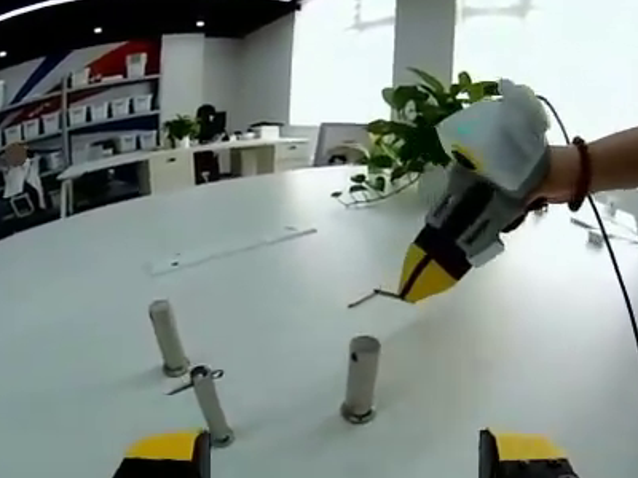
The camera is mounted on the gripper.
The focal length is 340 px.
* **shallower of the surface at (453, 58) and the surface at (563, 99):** The surface at (563, 99)
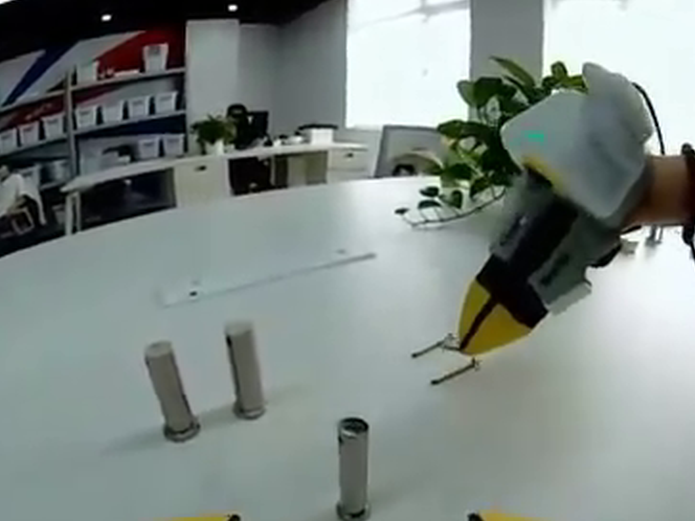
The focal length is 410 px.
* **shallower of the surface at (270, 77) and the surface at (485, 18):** The surface at (485, 18)
